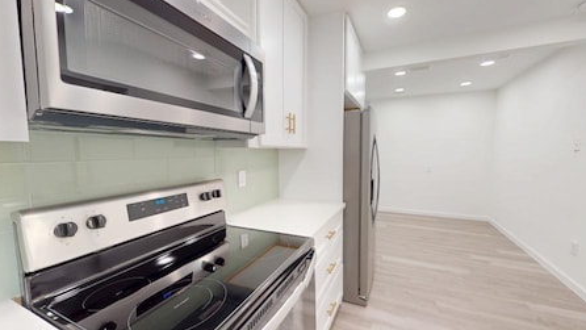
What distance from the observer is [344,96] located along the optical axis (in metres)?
2.23

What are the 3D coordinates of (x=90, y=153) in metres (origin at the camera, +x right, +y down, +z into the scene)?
(-0.72, -0.04, 0.98)

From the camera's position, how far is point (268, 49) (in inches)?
59.7

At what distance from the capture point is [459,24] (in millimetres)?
2179

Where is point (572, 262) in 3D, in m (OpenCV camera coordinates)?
(2.69, 0.93, 2.30)

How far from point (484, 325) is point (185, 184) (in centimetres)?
233

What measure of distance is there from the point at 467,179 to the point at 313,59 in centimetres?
409

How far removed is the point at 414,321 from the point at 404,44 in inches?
100

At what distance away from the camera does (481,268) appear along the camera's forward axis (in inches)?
108

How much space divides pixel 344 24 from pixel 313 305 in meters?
1.98

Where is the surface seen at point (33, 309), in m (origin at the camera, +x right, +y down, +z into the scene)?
(-0.68, 0.38, 0.73)

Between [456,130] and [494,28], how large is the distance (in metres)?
2.77

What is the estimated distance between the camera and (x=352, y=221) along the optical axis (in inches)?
84.6

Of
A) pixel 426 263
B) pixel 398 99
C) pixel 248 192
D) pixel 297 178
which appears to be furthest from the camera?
pixel 398 99

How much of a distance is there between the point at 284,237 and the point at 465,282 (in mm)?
2305

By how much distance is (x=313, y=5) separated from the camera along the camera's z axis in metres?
1.97

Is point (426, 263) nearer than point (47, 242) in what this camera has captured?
No

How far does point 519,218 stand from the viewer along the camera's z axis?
335 centimetres

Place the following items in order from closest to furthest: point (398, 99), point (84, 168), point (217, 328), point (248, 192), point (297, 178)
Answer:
point (217, 328)
point (84, 168)
point (248, 192)
point (297, 178)
point (398, 99)

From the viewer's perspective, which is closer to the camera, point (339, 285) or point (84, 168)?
point (84, 168)

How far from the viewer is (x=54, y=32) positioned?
0.56m

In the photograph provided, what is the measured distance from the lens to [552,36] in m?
2.06

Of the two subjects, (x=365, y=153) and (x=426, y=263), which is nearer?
(x=365, y=153)
